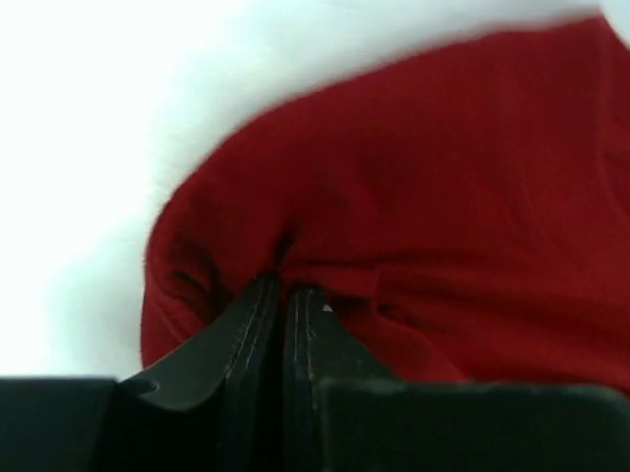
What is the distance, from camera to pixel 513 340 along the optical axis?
5.82 inches

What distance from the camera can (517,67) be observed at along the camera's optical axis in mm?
127

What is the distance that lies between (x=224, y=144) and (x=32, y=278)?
0.070m

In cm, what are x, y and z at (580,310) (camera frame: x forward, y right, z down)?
(14.6, 7.5, 2.1)

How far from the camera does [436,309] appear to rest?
0.475ft

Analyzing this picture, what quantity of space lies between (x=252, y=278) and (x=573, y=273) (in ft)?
0.289

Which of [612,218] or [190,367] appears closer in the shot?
[190,367]

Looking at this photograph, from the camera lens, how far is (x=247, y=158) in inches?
5.10

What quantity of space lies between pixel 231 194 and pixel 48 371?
87 millimetres

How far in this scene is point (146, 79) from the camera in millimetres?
128

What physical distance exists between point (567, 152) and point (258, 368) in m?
0.097

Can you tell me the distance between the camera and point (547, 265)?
142 millimetres

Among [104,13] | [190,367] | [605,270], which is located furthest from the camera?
[605,270]

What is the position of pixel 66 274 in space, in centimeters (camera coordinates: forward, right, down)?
(14.7, -7.2, 1.1)

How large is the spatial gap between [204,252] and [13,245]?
5.6cm

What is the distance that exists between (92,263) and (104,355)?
1.26 inches

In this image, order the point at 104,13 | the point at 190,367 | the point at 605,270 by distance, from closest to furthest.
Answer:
the point at 190,367 → the point at 104,13 → the point at 605,270

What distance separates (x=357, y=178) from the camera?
5.23 inches

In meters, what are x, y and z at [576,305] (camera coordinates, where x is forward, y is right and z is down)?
(0.146, 0.073, 0.019)

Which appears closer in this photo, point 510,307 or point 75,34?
point 75,34

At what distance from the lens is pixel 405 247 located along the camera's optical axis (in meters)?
0.138

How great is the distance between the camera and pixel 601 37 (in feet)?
0.425

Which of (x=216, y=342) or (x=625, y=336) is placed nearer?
(x=216, y=342)
